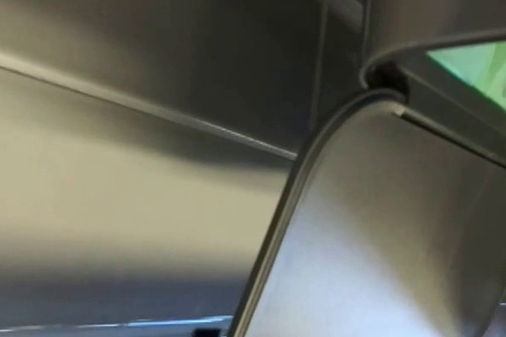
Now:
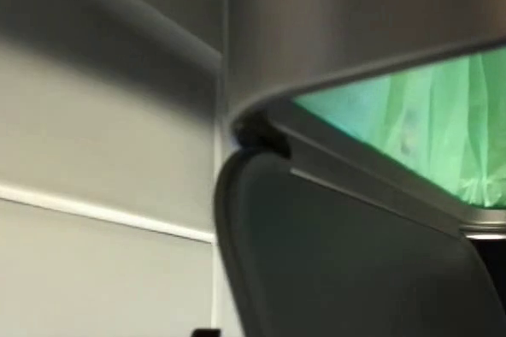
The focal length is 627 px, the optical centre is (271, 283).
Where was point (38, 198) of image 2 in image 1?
[167, 112]
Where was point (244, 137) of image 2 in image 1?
[372, 77]
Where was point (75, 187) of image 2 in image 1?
[197, 105]
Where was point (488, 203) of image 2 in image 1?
out of view
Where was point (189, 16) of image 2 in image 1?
out of view
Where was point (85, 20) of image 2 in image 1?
out of view
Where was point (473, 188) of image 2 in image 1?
out of view
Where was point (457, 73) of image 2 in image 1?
out of view
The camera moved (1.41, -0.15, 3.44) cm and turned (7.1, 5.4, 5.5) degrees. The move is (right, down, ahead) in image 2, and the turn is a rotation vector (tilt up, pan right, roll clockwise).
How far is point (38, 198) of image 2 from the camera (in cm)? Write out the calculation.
In image 1: (167, 112)
Lens distortion: small
Without the rotation = (167, 112) rotated by (-7.1, -5.4, -5.5) degrees = (96, 204)
Disparity in x = 96 - 38 = 58 px
Pixels from centre = 96 - 271 = -175 px
Depth = (focal length * move right - pixels from centre * move ahead) / disparity = (627 * 1.41 - (-175) * 3.44) / 58 = (884.07 - (-602)) / 58 = 1486.07 / 58 = 25.6 cm
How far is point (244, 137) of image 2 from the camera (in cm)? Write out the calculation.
In image 1: (372, 77)
Lens distortion: small
Without the rotation = (372, 77) rotated by (-7.1, -5.4, -5.5) degrees = (294, 156)
Disparity in x = 294 - 244 = 50 px
Pixels from centre = 294 - 271 = 23 px
Depth = (focal length * move right - pixels from centre * move ahead) / disparity = (627 * 1.41 - 23 * 3.44) / 50 = (884.07 - 79.12) / 50 = 804.95 / 50 = 16.1 cm
